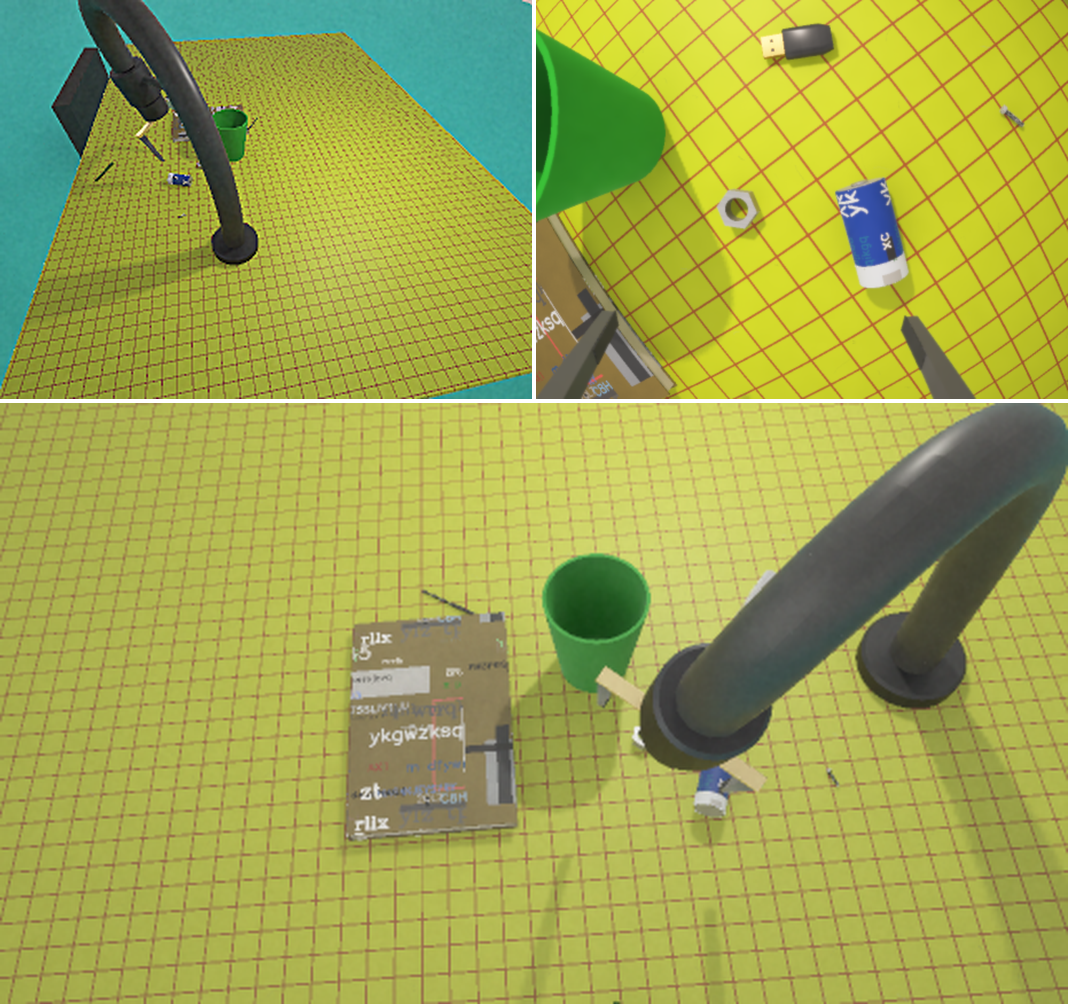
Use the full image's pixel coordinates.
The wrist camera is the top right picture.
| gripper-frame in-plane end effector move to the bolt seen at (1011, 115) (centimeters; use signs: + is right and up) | [+13.5, +7.2] |
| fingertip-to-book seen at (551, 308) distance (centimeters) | 18.9 |
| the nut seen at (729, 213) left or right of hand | left |
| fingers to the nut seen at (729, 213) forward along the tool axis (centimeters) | 8.5 |
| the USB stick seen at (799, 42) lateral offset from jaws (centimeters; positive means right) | +2.0 |
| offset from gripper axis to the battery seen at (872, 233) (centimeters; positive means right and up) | [+5.2, +1.4] |
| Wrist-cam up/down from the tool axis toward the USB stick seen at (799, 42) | up |
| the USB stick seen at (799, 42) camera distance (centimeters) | 18.5 |
